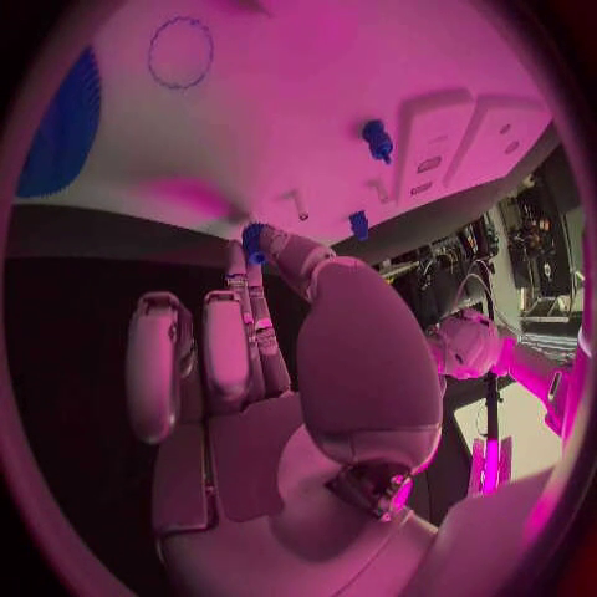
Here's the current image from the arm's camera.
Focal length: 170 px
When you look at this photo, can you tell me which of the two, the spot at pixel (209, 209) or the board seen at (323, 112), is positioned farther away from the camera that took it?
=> The spot at pixel (209, 209).
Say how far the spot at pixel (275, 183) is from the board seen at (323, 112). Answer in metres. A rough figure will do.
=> Approximately 0.05m.
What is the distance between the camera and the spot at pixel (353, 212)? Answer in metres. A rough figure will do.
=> Approximately 0.17m.
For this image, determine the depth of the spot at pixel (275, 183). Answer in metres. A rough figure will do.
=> Approximately 0.11m.
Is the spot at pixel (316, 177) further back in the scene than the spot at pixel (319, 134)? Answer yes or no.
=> Yes.
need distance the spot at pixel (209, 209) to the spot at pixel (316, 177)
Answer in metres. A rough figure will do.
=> Approximately 0.08m.
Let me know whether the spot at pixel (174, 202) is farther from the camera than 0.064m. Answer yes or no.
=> Yes.
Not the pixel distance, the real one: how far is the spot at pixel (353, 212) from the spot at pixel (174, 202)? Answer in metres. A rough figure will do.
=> Approximately 0.17m.
